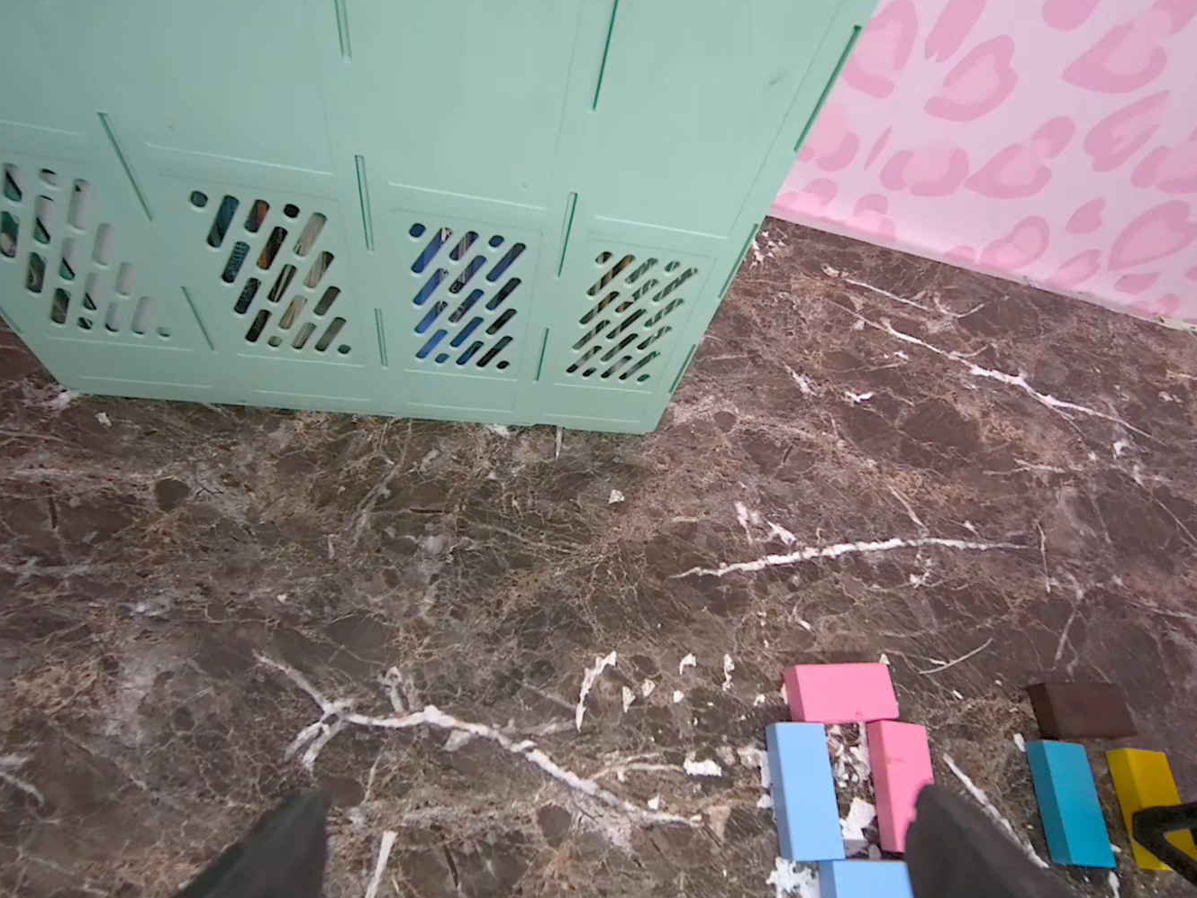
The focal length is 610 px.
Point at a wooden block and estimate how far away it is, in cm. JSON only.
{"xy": [1075, 828], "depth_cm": 33.8}
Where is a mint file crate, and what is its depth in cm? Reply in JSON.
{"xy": [403, 178], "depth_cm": 23.2}
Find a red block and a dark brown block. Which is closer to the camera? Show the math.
Red block: at (829, 693), depth: about 33.7 cm
Dark brown block: at (1082, 712), depth: about 38.1 cm
Depths: 33.7 < 38.1
Closer: red block
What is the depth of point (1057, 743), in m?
0.358
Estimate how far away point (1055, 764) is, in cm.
35.2
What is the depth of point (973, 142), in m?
0.511
